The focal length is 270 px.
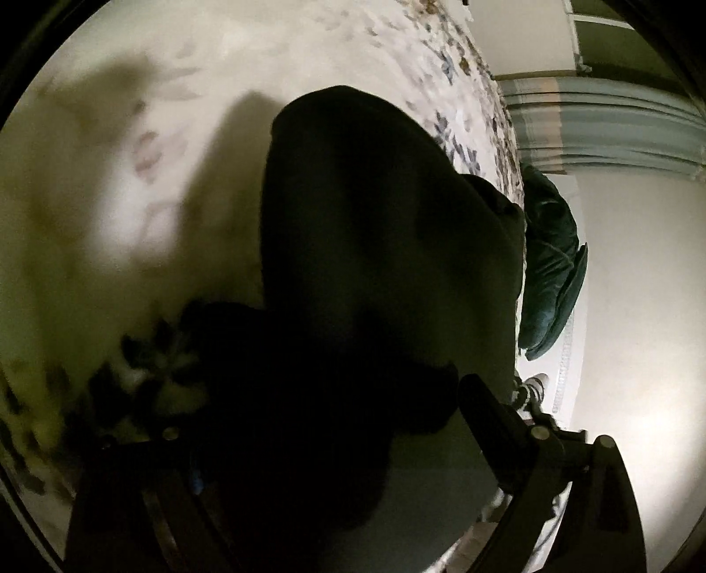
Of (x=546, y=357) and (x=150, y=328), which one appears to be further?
(x=546, y=357)

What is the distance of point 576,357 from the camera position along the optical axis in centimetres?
127.6

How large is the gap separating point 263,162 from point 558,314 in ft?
4.540

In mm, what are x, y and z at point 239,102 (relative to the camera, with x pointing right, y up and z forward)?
(-44, 76, 77)

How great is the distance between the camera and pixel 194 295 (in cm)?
7.8

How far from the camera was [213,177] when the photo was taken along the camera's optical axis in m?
0.078

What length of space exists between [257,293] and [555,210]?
133.4cm

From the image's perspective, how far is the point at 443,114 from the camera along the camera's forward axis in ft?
0.659

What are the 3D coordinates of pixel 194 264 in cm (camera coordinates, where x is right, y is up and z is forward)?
(-5.3, 1.1, 7.7)

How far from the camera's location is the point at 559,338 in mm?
1346

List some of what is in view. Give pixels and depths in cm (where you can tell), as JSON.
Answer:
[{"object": "pale floor", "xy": [640, 309]}, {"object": "floral bedspread", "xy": [133, 199], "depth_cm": 5.5}]

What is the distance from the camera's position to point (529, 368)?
1.437 metres

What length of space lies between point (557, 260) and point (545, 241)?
0.324 feet

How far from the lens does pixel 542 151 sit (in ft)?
3.941

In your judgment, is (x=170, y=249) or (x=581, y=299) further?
(x=581, y=299)

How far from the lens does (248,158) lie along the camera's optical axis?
0.087 m

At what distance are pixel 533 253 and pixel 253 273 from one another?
1221mm

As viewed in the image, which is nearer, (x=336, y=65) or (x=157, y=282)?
(x=157, y=282)
